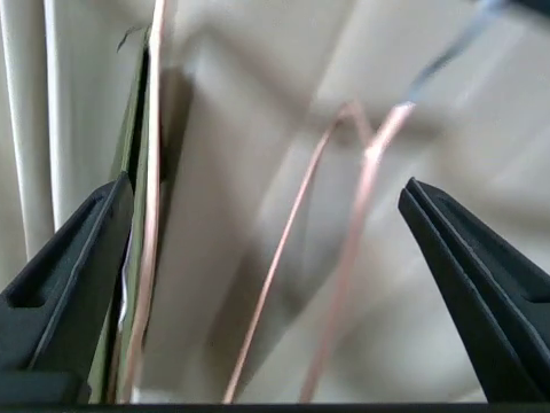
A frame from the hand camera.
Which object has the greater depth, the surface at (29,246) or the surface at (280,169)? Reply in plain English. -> The surface at (29,246) is further.
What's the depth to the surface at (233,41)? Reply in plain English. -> I'd say 35.3 centimeters.
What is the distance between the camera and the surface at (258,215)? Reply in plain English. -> Estimated at 48.7 centimeters.
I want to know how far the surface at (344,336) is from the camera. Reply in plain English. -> It's about 60.7 centimeters away.
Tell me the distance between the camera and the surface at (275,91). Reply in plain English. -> That's 37.8 centimeters.
